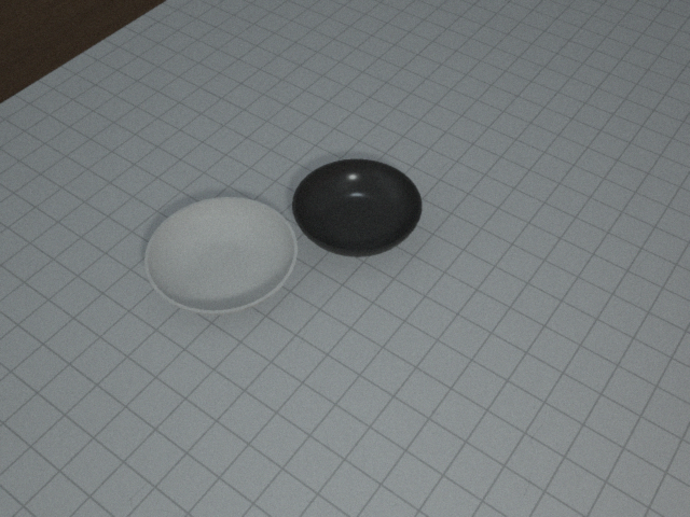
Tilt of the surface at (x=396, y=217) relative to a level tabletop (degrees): 30 degrees
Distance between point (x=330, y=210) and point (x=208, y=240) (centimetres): 13 cm
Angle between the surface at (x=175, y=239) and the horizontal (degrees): 45 degrees
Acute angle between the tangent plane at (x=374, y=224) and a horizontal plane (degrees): 0 degrees
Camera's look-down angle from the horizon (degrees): 50 degrees
